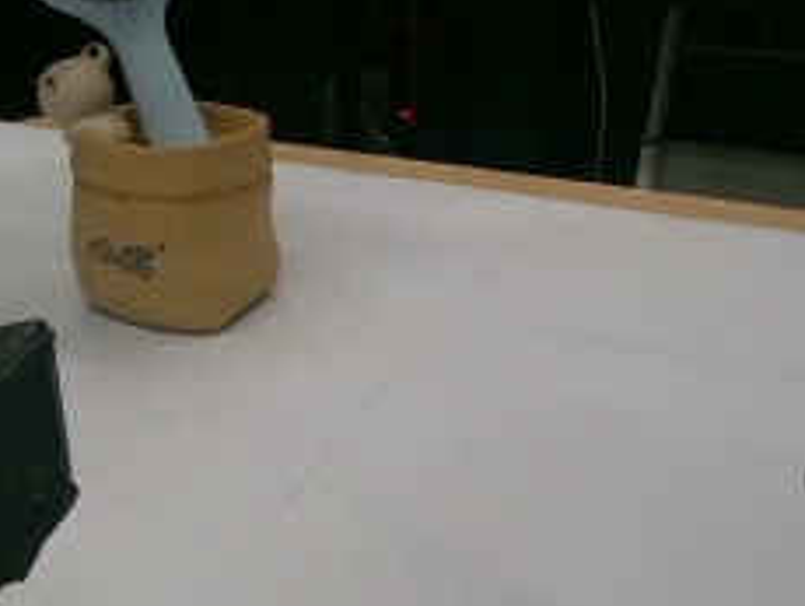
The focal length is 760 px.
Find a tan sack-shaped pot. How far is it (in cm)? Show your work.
Location: (176, 257)
Edge pixels: (71, 229), (270, 214)
Apparent span = sqrt((270 - 71)**2 + (229 - 214)**2) = 200 px
Physical span ~ 8.0 cm
Distance from the camera = focal length * physical span / apparent span = 760 * 8.0 / 200 = 30.4 cm
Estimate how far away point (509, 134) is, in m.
1.678
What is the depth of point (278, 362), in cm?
28.5
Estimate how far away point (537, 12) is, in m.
1.547
